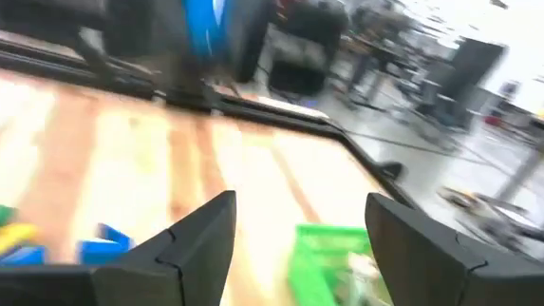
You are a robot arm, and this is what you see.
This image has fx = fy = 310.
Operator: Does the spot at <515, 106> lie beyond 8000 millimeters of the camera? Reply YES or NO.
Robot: NO
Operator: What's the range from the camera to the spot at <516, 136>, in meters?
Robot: 4.169
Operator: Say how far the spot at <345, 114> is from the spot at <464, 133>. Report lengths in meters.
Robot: 1.836
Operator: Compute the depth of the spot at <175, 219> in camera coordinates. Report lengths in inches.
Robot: 13.1
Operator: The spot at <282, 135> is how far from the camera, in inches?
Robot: 25.5
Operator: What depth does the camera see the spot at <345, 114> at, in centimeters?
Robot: 435.8
